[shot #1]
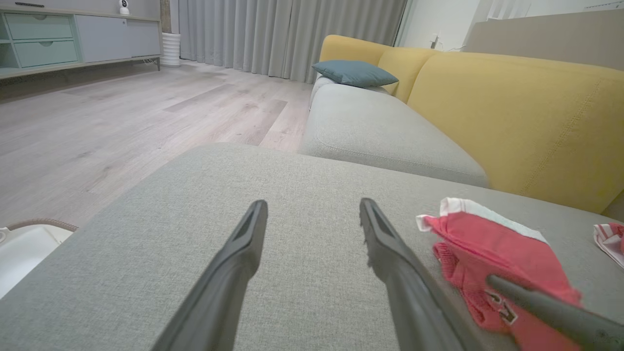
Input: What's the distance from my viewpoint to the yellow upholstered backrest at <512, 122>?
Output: roughly 69.9 centimetres
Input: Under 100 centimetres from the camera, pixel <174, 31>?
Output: no
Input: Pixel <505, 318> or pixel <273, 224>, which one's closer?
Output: pixel <505, 318>
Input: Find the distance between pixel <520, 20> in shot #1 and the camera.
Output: roughly 112.5 centimetres
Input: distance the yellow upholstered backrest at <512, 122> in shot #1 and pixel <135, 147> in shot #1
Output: roughly 149.0 centimetres
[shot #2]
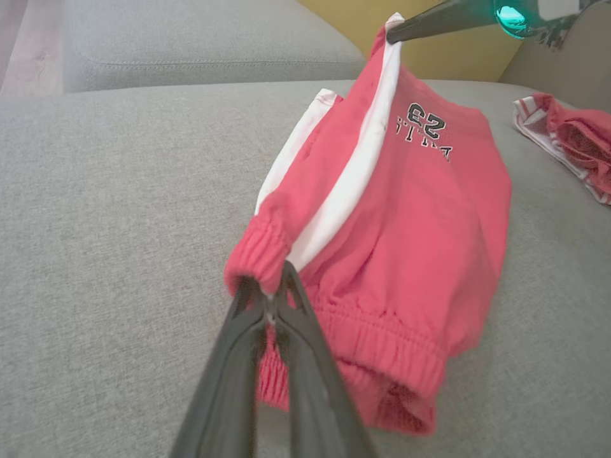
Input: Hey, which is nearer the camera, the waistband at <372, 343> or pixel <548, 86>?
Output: the waistband at <372, 343>
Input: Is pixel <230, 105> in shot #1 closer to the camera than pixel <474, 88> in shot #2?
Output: no
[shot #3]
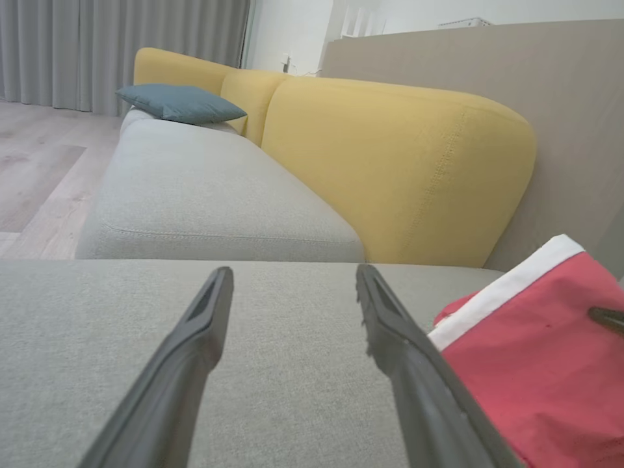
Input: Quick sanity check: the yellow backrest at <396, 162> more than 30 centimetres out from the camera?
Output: yes
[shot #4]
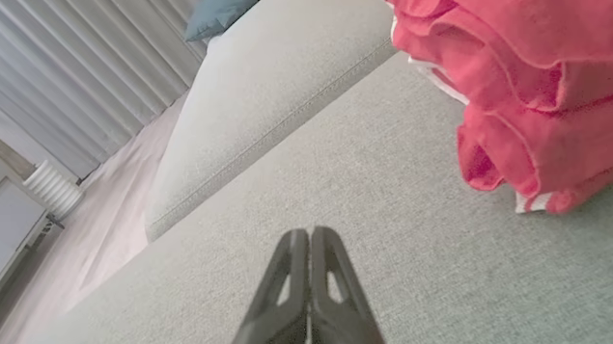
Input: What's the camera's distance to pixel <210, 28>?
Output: roughly 177.9 centimetres
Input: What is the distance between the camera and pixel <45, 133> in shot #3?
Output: roughly 197.8 centimetres
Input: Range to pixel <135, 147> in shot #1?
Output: roughly 109.9 centimetres
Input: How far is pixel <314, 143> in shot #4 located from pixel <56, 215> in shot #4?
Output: roughly 338.1 centimetres
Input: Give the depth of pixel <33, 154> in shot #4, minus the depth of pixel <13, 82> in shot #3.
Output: 127.0 centimetres
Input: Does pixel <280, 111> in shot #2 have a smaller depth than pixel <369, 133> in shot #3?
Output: yes
